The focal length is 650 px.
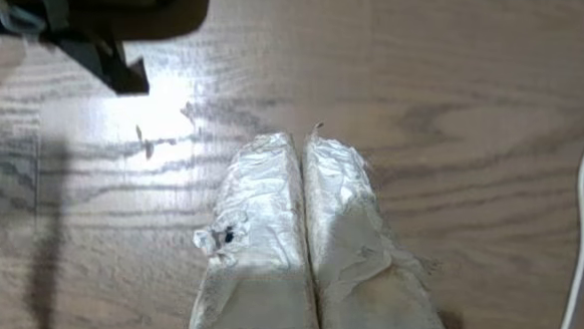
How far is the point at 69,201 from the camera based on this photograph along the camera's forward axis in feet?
2.011

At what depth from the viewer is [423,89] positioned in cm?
63.6

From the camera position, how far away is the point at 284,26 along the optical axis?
2.083 feet

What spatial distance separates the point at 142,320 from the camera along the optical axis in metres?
0.608

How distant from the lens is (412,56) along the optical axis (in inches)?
25.13

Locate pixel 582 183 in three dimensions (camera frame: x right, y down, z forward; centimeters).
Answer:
(27.4, 1.8, 63.5)

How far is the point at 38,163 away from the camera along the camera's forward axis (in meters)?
0.614

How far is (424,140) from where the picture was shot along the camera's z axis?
0.633 m

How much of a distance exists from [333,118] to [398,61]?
0.274 ft

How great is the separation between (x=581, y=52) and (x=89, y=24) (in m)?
0.472

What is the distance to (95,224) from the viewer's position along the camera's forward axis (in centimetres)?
61.3

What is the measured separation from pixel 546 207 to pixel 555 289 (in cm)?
7.8

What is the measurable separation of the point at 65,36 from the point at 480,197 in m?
0.426

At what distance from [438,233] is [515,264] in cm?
7.9

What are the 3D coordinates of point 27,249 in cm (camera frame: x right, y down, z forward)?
(-25.8, 8.2, 60.8)

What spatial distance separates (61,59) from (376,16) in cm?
30.9

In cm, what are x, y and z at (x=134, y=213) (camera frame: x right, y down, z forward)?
(-15.3, 4.7, 61.6)

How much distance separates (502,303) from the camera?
0.625 metres
